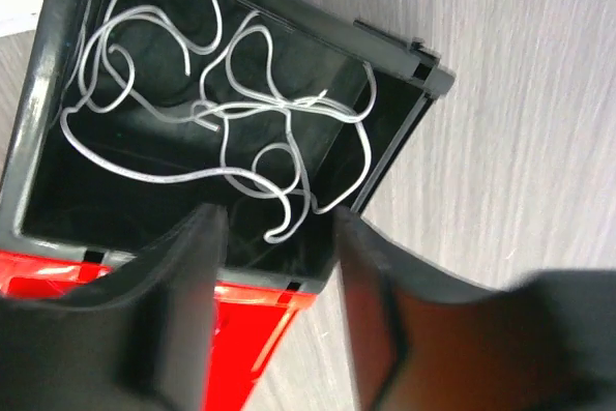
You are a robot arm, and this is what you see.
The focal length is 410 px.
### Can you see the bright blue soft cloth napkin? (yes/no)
no

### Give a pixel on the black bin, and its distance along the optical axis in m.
(32, 131), 0.126 m

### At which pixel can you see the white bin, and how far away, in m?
white bin not visible

